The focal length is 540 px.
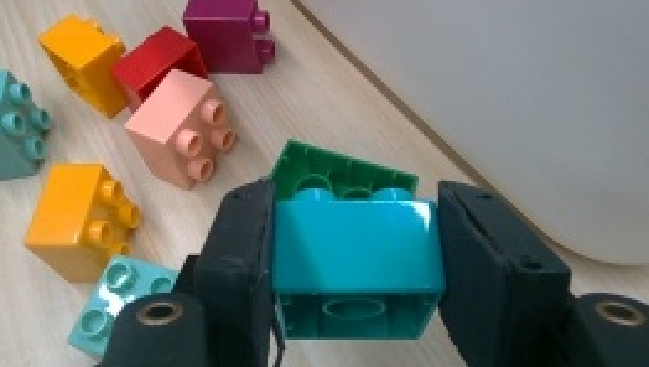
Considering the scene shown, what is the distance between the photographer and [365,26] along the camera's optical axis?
206 millimetres

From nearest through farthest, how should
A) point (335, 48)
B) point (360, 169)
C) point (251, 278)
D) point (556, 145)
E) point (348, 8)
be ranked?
1. point (251, 278)
2. point (556, 145)
3. point (360, 169)
4. point (348, 8)
5. point (335, 48)

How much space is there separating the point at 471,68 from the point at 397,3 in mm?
34

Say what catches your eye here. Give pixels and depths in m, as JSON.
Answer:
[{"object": "teal brick", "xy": [355, 256], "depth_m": 0.096}, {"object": "green brick", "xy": [343, 172], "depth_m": 0.186}]

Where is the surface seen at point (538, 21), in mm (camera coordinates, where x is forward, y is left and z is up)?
(131, -51, 39)

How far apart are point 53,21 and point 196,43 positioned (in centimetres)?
10.0

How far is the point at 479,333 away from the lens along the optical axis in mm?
82

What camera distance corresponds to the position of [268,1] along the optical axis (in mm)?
271

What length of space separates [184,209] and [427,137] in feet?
0.329

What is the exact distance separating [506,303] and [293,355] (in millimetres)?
113

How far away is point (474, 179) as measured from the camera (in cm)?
20.6

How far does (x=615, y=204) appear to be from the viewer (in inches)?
5.92

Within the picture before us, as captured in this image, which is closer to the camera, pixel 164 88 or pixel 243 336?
pixel 243 336

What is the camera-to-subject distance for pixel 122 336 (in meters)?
0.064

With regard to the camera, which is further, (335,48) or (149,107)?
(335,48)

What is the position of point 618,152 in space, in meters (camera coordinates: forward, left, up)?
(0.138, -0.074, 0.008)

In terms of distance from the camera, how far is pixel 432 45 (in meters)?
0.174

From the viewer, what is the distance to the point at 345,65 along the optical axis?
242 millimetres
